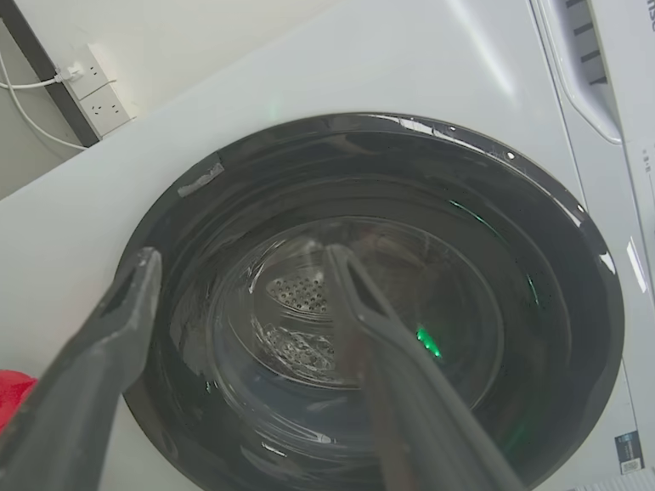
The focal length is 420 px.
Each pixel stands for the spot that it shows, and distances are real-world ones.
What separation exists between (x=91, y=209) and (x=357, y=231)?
0.898ft

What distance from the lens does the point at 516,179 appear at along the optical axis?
1.204 feet

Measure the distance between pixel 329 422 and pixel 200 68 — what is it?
2.723ft

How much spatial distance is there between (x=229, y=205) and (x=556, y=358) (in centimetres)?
34.3

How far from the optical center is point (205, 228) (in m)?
0.378

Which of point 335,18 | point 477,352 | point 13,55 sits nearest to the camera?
point 335,18

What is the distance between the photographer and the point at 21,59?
887mm

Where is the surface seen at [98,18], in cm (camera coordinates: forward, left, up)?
(89.1, 53.8, 54.3)

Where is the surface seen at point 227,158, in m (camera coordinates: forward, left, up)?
(0.349, 0.086, 0.075)

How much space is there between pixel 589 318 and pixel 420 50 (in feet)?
0.924

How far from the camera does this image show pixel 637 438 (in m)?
0.544

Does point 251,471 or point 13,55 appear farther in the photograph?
point 13,55

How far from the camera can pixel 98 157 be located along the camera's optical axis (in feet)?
1.226

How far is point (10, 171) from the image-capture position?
71.9cm

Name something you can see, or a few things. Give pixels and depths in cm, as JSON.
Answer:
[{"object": "wall socket", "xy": [95, 94], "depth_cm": 95.2}]

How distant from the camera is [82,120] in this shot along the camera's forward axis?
980 millimetres

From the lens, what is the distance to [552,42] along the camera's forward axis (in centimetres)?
35.9

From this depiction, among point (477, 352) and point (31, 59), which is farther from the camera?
point (31, 59)
